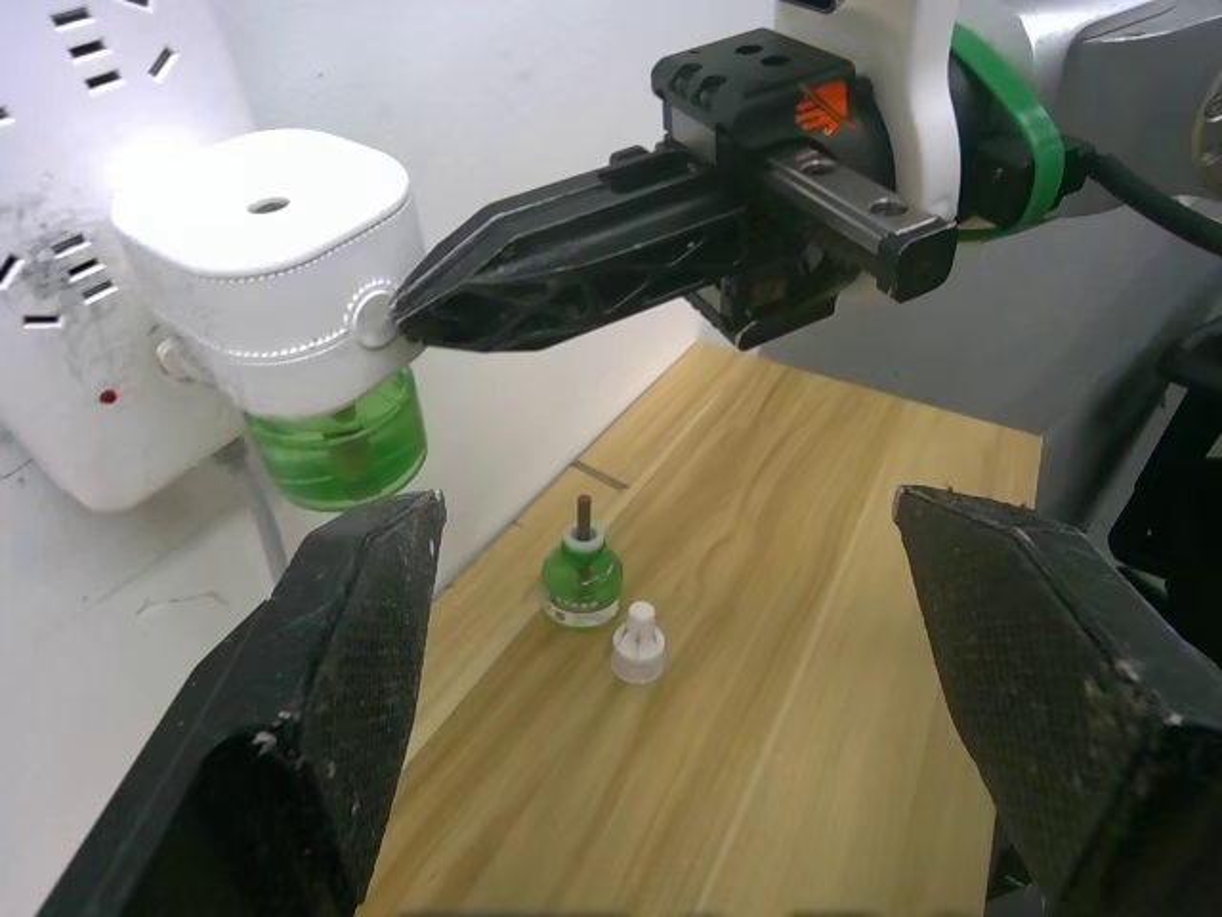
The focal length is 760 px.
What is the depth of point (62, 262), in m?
0.174
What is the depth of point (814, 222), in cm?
14.6
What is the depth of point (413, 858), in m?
0.303
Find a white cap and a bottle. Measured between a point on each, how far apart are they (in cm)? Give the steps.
White cap: pixel (638, 644), depth ≈ 37.2 cm
Bottle: pixel (583, 572), depth ≈ 39.1 cm
Offset in the image plane ≈ 4.3 cm
Depth offset = 39.1 − 37.2 = 1.9 cm
Total distance = √(offset in the image plane² + depth offset²) = √(4.3² + 1.9²) = 4.7 cm
